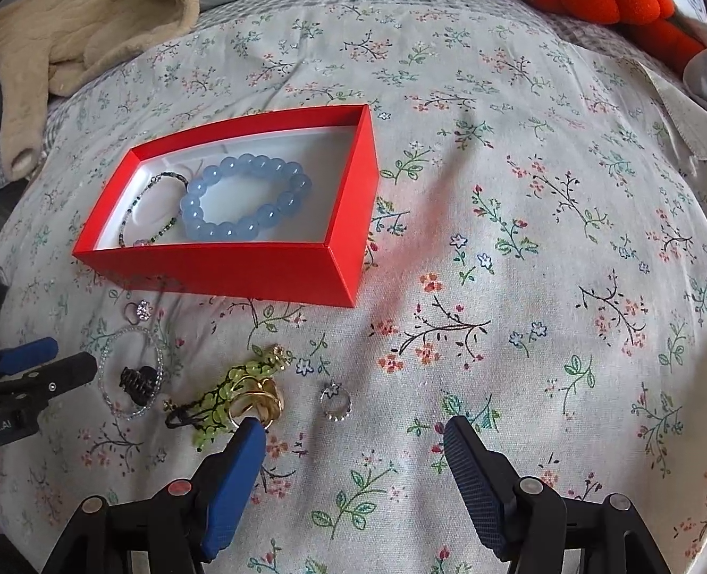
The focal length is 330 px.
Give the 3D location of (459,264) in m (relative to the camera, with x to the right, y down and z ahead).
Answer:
(0.055, -0.013, 0.166)

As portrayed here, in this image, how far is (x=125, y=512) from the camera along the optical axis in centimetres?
5.5

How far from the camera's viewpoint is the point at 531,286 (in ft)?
0.53

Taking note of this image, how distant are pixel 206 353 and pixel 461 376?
13.3 centimetres

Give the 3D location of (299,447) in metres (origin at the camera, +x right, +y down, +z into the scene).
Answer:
(-0.026, 0.075, 0.139)

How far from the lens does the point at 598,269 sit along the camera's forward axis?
0.16 m

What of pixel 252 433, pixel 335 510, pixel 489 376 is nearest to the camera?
pixel 252 433

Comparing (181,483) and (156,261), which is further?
(156,261)

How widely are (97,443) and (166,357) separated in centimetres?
8.3

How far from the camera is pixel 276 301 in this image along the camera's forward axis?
0.17 m

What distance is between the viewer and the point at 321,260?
0.12 m

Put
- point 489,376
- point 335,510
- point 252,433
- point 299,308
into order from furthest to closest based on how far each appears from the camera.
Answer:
1. point 299,308
2. point 489,376
3. point 335,510
4. point 252,433

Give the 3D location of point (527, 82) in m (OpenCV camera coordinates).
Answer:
(0.179, -0.226, 0.263)

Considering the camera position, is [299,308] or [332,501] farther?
[299,308]

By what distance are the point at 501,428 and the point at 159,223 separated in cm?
21.9

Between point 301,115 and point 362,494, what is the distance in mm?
193

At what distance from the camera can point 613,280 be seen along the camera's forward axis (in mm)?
155

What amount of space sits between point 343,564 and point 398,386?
3.51 inches

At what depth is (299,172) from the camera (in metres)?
0.16

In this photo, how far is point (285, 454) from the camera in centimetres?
13.8

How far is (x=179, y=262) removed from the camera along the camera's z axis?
14.4 cm

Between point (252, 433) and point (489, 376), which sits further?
point (489, 376)

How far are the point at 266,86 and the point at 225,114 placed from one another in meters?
0.07
